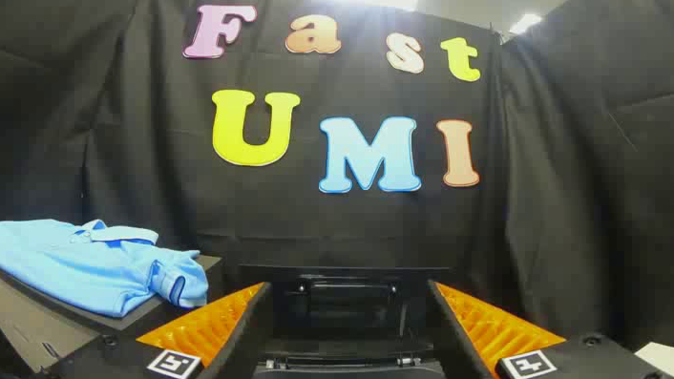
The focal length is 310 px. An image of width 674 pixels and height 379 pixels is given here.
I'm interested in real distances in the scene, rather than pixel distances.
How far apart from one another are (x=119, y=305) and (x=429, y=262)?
3.311 feet

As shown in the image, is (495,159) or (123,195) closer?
(123,195)

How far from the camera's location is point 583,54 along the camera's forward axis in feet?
2.609

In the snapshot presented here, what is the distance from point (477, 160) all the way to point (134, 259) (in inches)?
45.65

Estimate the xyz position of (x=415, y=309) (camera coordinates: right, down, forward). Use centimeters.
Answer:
(13.4, 24.6, 50.3)

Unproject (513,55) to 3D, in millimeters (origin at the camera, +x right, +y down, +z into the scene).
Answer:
(829, -713, 1180)

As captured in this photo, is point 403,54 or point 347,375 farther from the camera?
point 403,54

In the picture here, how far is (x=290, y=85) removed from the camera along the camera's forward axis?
110.8 cm

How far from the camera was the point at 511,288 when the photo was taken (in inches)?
36.78

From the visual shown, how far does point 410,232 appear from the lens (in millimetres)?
1063

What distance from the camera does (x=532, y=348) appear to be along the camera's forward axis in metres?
0.080

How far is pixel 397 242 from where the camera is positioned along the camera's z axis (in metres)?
1.053

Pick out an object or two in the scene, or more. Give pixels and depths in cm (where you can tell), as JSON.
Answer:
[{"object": "lid", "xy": [347, 305], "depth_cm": 49.1}, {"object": "shirt", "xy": [87, 263]}, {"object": "low stand", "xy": [25, 324]}]

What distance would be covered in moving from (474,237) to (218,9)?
5.053ft

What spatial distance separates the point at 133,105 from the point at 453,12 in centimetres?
304.4

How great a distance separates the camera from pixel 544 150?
97.5 cm

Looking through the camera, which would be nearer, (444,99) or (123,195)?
(123,195)

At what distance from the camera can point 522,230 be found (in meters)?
0.943
